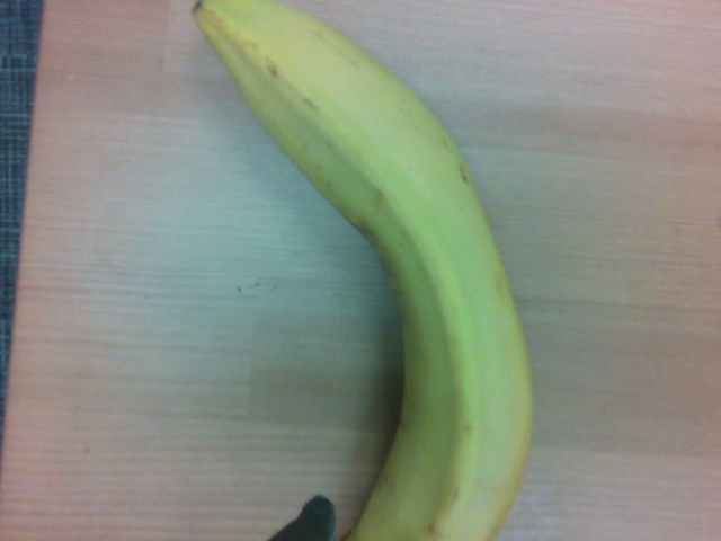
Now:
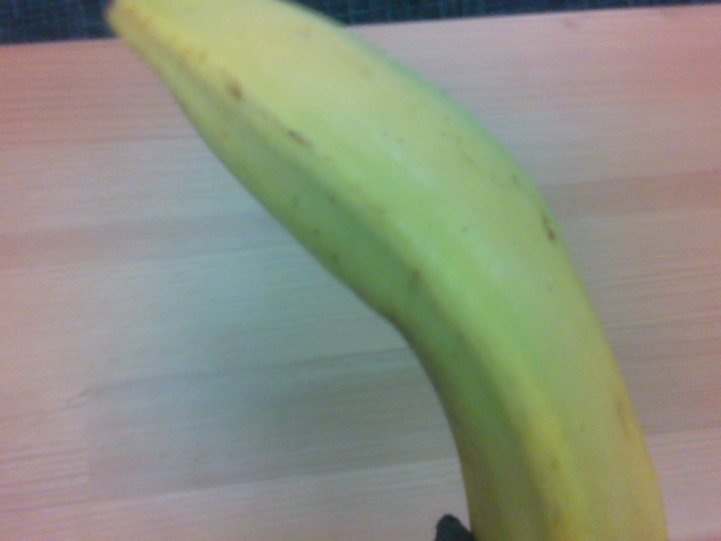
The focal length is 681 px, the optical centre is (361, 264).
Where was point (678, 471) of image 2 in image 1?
out of view
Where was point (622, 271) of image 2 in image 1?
out of view
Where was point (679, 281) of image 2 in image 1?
out of view
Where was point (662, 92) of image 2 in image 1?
out of view
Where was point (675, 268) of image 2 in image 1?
out of view
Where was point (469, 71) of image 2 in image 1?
out of view
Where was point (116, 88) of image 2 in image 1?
out of view
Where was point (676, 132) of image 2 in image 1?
out of view
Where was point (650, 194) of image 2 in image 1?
out of view
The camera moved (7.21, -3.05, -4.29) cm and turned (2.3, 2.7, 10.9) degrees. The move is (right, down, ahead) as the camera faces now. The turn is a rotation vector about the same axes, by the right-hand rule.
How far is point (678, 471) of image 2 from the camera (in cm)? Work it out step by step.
Match in image 1: out of view, so can't triangulate
Estimated depth ~ 26.3 cm
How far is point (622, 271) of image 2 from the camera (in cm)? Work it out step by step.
Match in image 1: out of view, so can't triangulate
Estimated depth ~ 26.5 cm
